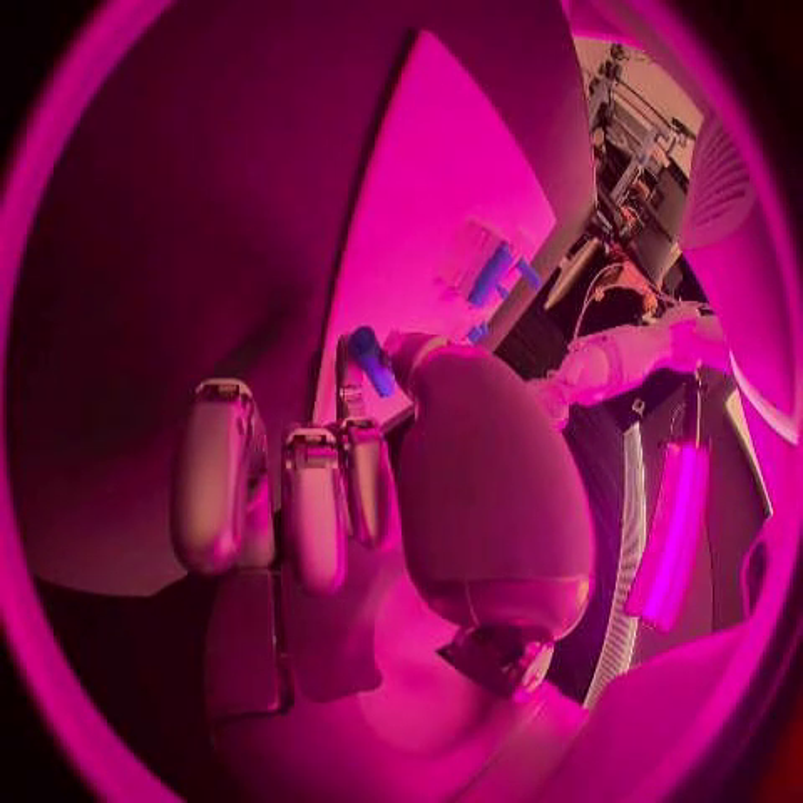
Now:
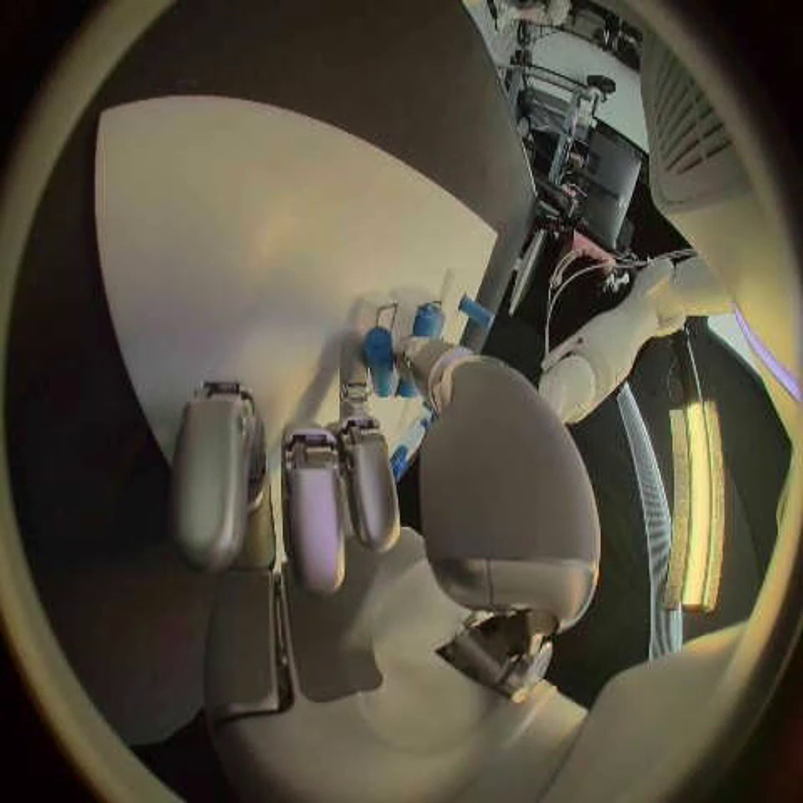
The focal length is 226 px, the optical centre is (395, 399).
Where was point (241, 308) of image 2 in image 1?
[423, 179]
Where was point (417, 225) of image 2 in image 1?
[510, 186]
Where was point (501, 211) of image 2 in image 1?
[562, 202]
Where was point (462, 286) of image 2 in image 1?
[521, 250]
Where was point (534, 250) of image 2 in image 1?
[582, 256]
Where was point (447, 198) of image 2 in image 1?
[531, 176]
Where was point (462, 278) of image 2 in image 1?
[523, 241]
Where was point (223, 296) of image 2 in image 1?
[420, 165]
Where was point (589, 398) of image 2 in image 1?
[602, 387]
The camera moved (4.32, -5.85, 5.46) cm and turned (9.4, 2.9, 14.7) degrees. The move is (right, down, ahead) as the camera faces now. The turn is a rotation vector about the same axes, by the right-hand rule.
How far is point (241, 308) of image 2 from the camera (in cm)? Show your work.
Same point in image 1: (423, 179)
Lens distortion: too large to triangulate
Depth by eye ≈ 7.0 cm
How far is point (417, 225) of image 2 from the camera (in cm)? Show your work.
Same point in image 1: (510, 186)
Lens distortion: too large to triangulate
Depth by eye ≈ 13.0 cm
